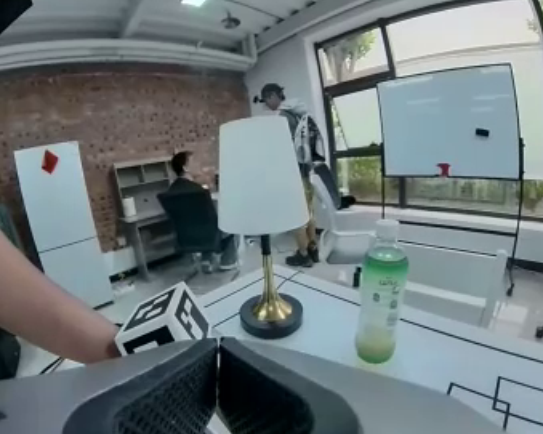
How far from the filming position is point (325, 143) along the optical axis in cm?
316.8

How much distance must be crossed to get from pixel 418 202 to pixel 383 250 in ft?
9.308

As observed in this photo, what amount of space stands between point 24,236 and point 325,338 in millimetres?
2704

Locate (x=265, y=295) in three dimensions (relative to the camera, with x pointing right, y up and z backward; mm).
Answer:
(-9, -149, -451)

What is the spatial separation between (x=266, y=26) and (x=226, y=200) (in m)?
3.446

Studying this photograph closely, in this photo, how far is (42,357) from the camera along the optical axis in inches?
45.40

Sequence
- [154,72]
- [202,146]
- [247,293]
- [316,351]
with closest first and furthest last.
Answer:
[316,351] < [247,293] < [154,72] < [202,146]

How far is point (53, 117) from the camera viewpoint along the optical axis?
169.2 centimetres

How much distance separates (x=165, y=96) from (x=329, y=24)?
2148 mm

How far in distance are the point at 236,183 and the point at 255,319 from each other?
0.259 meters

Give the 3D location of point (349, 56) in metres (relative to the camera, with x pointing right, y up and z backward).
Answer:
(1.038, 1.952, -2.728)

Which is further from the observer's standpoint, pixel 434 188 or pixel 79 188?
pixel 434 188

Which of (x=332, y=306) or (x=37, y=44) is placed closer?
(x=332, y=306)

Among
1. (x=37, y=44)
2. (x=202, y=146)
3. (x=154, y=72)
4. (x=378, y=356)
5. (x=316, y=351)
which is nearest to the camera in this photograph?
(x=378, y=356)

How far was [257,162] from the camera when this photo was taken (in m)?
0.369

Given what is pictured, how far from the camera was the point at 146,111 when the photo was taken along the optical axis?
96.14 inches

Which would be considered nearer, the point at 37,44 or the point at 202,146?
the point at 37,44

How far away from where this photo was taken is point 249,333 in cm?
43.0

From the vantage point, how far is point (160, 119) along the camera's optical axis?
258.9 centimetres

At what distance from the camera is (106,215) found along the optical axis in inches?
86.91

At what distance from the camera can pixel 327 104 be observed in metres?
3.073

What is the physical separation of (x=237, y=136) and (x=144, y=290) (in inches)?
88.58

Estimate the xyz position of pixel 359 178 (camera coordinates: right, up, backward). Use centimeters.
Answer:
(115.2, 49.5, -316.2)
